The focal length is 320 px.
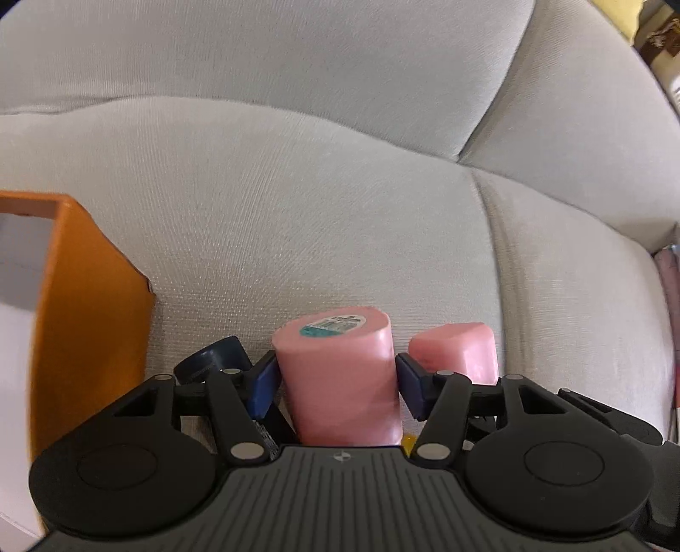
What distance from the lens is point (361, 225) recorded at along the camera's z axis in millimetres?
255

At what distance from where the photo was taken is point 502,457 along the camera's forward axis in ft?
0.176

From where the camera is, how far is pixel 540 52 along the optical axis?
22.9 cm

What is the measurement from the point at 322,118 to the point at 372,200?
121 mm

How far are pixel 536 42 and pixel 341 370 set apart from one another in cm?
37.2

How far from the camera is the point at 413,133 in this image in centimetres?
32.5

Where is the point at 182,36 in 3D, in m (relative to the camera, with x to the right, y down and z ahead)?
(-0.159, -0.239, 0.202)

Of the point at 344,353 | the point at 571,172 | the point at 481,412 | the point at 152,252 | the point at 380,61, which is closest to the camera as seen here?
the point at 481,412

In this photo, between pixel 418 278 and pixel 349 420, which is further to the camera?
pixel 418 278

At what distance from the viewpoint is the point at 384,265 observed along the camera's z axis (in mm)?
249

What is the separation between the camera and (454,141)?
33.2 cm

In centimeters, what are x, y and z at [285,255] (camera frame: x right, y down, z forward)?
(-4.4, -2.1, 22.2)

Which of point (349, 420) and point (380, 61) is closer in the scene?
point (349, 420)

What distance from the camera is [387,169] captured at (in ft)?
0.952

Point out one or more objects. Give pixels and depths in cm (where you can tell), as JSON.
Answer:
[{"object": "dark cap", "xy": [212, 359]}, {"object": "sofa cushion", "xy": [297, 221], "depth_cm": 23.5}, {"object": "larger pink bottle", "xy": [340, 374], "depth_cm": 11.9}, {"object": "orange box", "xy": [89, 319]}]

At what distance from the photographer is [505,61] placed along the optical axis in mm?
245

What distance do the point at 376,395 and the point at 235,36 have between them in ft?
1.037

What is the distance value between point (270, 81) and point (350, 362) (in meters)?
0.285
